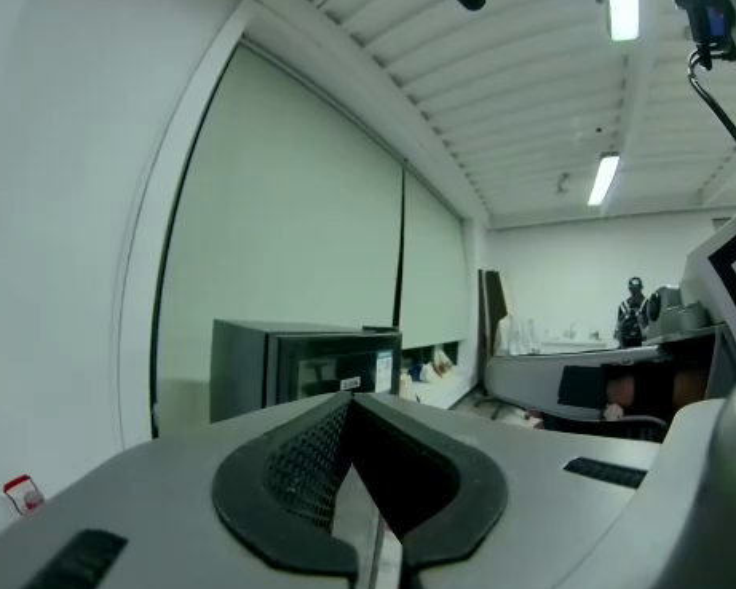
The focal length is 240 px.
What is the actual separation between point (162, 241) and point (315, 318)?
0.954 meters

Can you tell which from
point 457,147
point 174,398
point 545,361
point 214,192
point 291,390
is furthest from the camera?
point 457,147

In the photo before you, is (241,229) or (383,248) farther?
(383,248)

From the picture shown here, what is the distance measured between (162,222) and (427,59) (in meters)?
2.151

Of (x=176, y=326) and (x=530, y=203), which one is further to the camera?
(x=530, y=203)

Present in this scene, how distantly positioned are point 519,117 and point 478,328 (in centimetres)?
280.8

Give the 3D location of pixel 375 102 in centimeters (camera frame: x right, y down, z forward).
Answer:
(9.6, -154.9, 162.3)

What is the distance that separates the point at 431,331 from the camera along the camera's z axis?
280.0 cm

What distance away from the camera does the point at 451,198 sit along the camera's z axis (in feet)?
10.592

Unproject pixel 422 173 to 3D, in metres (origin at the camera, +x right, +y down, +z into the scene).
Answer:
(0.667, -1.431, 2.647)

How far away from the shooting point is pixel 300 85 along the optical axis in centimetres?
131.3

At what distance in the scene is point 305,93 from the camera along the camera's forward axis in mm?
1355

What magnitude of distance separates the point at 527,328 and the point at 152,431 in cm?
376.4

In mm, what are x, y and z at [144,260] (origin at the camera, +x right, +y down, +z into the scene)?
(-747, -102, 610)

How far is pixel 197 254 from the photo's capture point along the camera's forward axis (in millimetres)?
889

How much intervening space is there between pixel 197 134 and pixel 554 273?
4.997 m

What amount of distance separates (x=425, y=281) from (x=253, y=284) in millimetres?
1995

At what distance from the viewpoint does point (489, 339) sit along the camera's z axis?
11.271ft

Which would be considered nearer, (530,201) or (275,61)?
(275,61)

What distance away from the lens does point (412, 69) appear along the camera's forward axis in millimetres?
1516

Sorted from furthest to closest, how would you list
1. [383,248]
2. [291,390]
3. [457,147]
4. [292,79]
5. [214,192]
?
[457,147] → [383,248] → [292,79] → [214,192] → [291,390]

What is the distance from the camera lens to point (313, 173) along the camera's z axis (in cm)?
143.6

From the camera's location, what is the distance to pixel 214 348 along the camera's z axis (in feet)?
2.134
